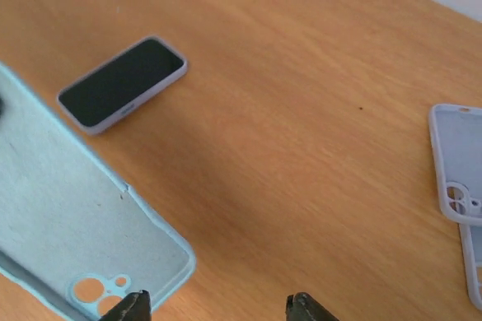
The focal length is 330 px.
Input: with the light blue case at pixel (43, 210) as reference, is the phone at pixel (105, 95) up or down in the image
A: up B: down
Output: A
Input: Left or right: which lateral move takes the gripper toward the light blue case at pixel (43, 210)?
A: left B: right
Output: A
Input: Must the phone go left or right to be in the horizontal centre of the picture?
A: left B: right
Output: B
